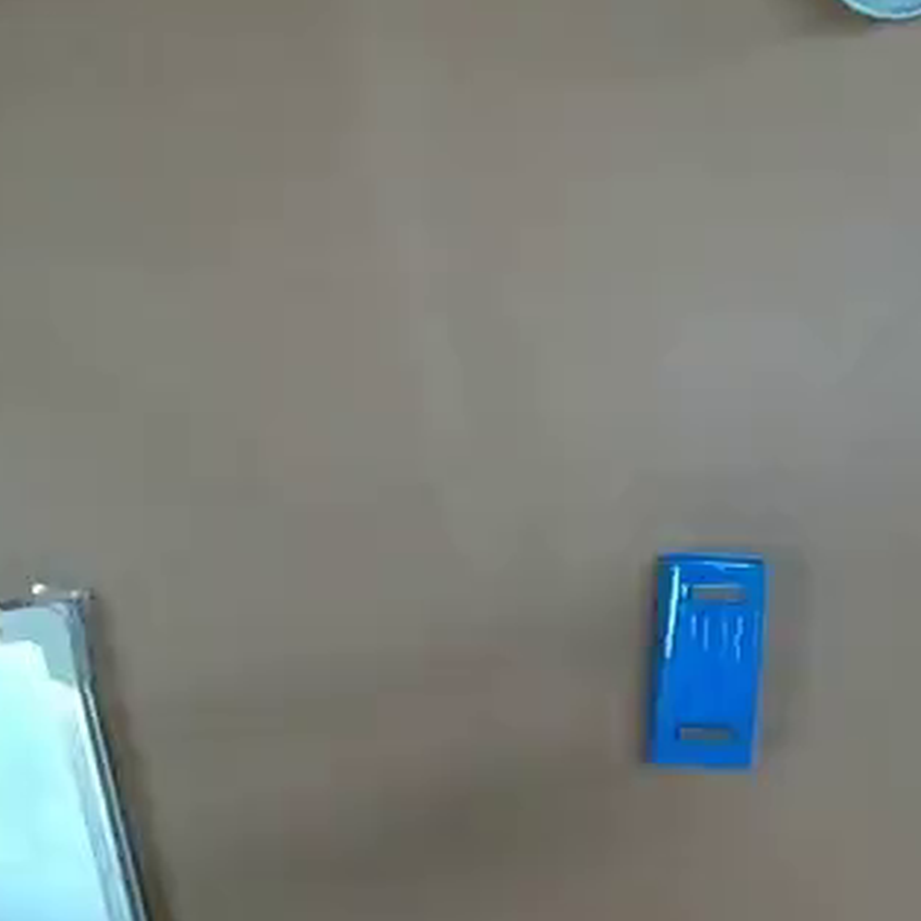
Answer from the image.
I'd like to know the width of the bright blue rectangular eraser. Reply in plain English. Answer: roughly 5.4 centimetres
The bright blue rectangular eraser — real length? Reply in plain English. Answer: About 10.7 centimetres.
